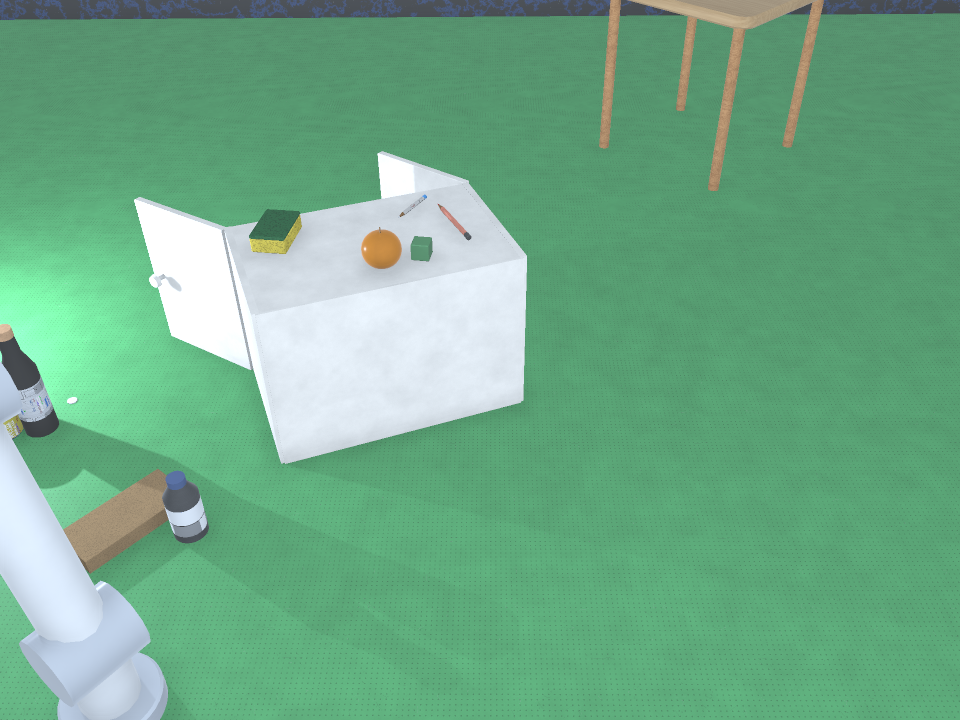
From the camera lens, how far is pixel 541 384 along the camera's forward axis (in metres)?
1.802

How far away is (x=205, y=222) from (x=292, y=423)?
413 millimetres

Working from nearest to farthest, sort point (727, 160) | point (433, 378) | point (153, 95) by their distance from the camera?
point (433, 378) → point (727, 160) → point (153, 95)

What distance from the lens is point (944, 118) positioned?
2792 mm

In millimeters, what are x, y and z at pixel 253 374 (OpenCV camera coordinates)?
(-461, 29, 1835)

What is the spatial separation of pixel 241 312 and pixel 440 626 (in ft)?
2.474

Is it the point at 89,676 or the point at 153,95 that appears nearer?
the point at 89,676

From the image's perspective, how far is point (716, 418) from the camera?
171.7 cm

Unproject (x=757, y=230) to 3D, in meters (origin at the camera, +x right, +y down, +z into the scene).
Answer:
(0.697, -0.325, 2.268)

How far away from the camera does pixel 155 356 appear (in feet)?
6.184

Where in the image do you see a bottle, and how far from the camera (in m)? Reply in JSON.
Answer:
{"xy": [29, 387], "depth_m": 1.628}

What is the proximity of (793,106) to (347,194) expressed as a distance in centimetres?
128.6

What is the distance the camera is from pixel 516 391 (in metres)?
1.737

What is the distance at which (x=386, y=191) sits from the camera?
6.325 ft

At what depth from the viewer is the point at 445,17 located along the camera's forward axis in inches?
141.86

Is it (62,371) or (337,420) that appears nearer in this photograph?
(337,420)

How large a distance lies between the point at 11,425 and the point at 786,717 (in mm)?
1409

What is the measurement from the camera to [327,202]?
2.404m
